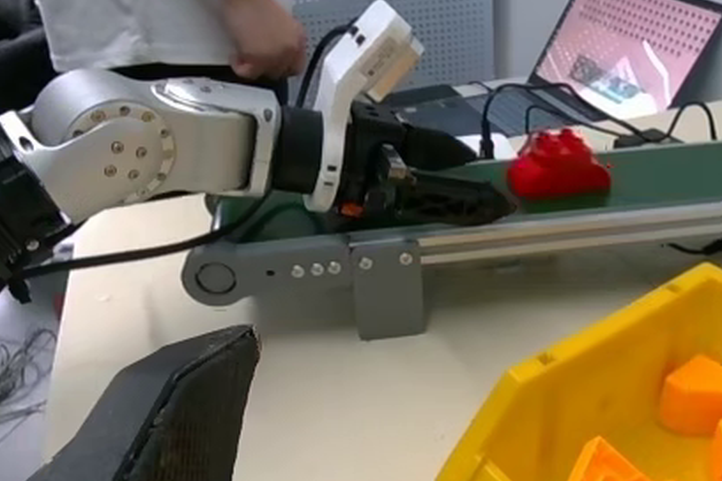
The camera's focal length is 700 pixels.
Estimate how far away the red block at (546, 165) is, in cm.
43.8
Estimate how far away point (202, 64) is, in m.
0.878
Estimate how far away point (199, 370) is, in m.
0.080
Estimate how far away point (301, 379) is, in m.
0.405
